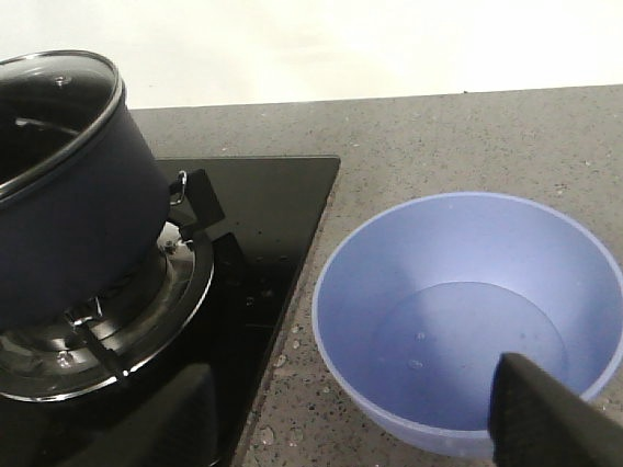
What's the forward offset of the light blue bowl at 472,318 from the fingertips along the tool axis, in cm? About 18.7 cm.
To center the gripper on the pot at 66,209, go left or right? Left.
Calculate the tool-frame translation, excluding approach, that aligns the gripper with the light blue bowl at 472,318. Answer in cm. Right by 7.2 cm, down by 7.9 cm.
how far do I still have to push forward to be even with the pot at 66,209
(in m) About 0.167 m.
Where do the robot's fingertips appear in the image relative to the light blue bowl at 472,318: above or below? Below.
